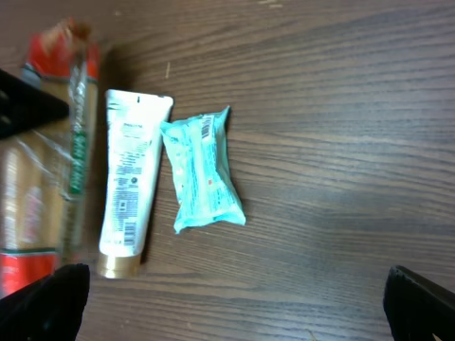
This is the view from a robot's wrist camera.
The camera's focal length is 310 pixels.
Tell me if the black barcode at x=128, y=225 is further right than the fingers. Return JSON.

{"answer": false}

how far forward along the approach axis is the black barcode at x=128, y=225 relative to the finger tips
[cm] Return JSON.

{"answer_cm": 20.7}

